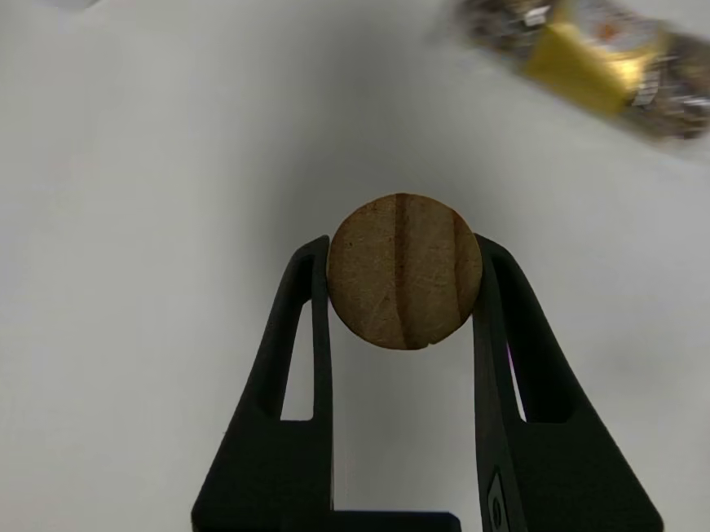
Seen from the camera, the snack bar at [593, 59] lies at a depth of 22.4 cm.
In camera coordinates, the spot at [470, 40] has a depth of 26.0 cm.
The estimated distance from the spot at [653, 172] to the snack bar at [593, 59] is 6.2 cm.
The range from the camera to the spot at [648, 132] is 24.4 cm.
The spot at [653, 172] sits 24.8 cm from the camera.
